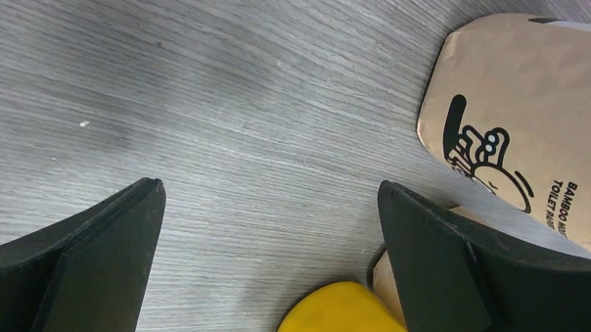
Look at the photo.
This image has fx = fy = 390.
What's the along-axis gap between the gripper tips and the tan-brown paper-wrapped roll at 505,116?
0.049 m.

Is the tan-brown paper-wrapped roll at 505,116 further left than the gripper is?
No.

